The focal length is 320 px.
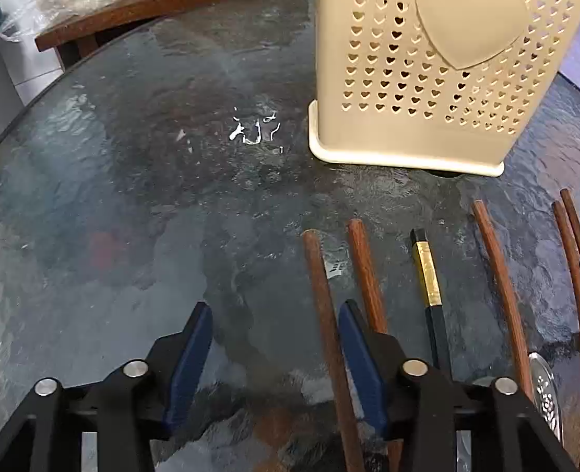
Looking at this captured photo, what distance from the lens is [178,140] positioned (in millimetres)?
194

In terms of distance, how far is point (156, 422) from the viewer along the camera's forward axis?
0.06 m

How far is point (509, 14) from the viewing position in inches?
3.49

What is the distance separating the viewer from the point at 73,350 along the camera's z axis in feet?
0.39

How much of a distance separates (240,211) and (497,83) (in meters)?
0.15

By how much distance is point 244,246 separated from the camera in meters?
0.15

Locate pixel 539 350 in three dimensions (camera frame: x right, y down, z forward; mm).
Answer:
(128, 59, 119)

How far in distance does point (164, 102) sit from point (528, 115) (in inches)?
9.96

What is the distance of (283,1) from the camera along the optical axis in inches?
14.35

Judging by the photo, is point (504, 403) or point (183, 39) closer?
point (504, 403)

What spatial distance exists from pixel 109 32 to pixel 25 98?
0.34 metres

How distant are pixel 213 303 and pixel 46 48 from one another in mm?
678

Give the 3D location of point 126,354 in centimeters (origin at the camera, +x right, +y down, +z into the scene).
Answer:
(-7.1, 5.3, 12.1)

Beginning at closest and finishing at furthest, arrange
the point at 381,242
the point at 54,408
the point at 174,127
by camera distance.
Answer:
the point at 54,408
the point at 381,242
the point at 174,127

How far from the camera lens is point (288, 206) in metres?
0.17

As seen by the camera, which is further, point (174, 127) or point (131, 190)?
point (174, 127)

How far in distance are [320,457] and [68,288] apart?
0.14 meters

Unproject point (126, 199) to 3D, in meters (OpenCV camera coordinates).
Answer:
(-0.095, -0.021, 0.168)

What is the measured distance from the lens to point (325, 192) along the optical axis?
0.17m

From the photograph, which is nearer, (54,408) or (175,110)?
(54,408)

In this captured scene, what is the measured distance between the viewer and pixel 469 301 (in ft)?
0.44

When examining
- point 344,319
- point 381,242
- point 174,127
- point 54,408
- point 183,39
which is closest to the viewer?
point 54,408
